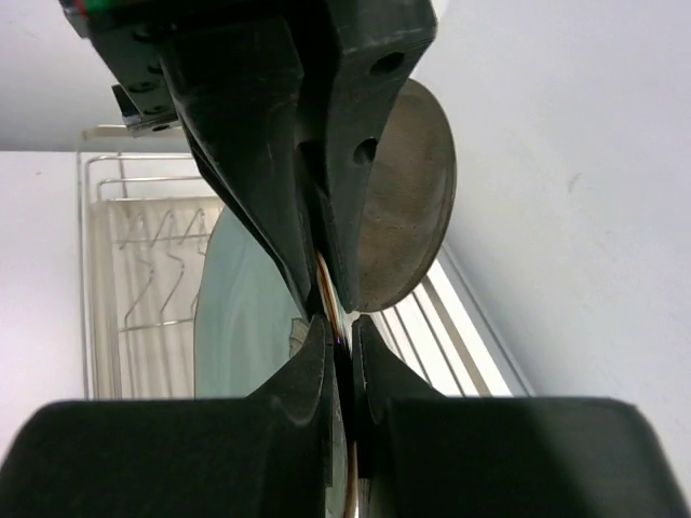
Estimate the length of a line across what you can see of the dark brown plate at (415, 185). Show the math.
Actual size ≈ 19.9 cm
Edges: (388, 307), (431, 93)
Apparent size = √((431 − 388)² + (307 − 93)²) = 218 px
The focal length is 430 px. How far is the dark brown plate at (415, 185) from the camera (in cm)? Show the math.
Depth = focal length × actual size ÷ apparent size = 430 × 19.9 ÷ 218 = 39.3 cm
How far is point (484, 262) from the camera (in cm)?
67.2
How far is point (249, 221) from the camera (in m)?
0.132
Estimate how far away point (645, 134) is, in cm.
45.6
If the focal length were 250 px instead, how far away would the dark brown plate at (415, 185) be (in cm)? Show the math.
Depth = focal length × actual size ÷ apparent size = 250 × 19.9 ÷ 218 = 22.8 cm
